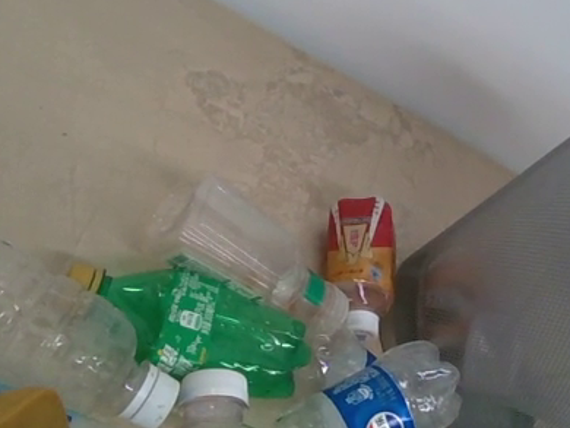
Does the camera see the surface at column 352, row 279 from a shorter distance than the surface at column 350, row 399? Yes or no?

no

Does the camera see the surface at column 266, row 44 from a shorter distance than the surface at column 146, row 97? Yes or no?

no

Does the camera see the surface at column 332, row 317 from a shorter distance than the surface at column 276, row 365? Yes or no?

no

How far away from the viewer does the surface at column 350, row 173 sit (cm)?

62.7 centimetres

